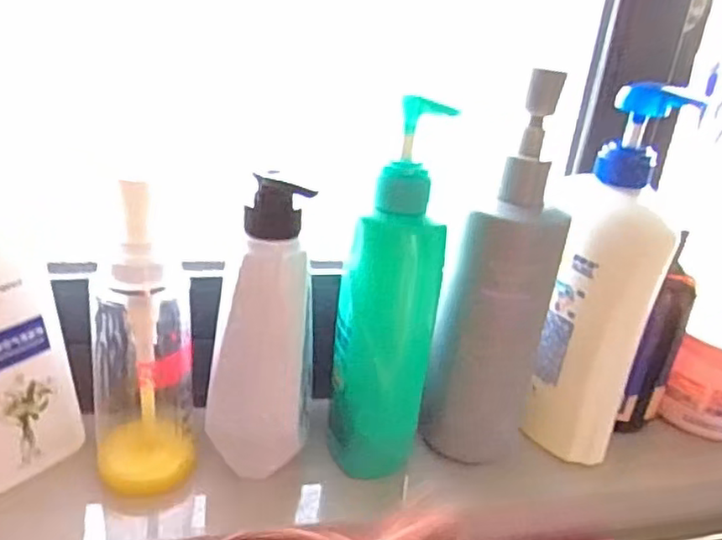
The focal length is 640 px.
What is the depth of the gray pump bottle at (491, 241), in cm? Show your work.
Edge pixels: (551, 70), (457, 461)
Real span ≈ 27.2 cm
Apparent span = √((551 - 457)² + (461 - 70)²) = 402 px
Depth = focal length · real span / apparent span = 640 · 27.2 / 402 = 43.3 cm
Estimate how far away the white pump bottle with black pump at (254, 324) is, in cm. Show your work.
Edge pixels: (281, 174), (249, 479)
Real span ≈ 19.1 cm
Apparent span = √((281 - 249)² + (479 - 174)²) = 307 px
Depth = focal length · real span / apparent span = 640 · 19.1 / 307 = 39.8 cm
